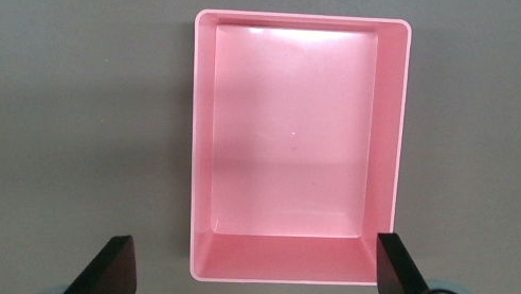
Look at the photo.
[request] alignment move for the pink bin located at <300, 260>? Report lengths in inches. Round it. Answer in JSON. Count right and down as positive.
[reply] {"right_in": 1, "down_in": 8}
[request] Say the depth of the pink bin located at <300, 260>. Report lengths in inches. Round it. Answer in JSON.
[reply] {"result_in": 21}
